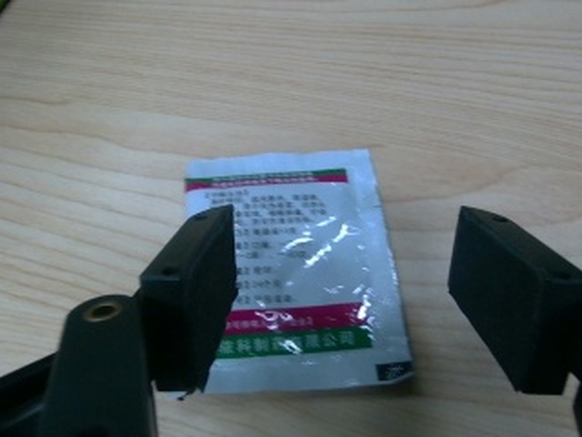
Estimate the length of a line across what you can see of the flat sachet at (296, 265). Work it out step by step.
Actual span ≈ 8.3 cm
Edge pixels: (285, 153), (309, 390)
Span in pixels = √((309 - 285)² + (390 - 153)²) = 238 px
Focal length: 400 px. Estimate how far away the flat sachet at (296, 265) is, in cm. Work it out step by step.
Distance = focal length × actual span / span in pixels = 400 × 8.3 / 238 = 13.9 cm
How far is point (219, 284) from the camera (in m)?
0.085
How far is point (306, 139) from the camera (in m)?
0.157
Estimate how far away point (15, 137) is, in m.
0.166
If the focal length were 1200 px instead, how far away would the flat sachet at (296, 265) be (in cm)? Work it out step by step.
Distance = focal length × actual span / span in pixels = 1200 × 8.3 / 238 = 41.8 cm
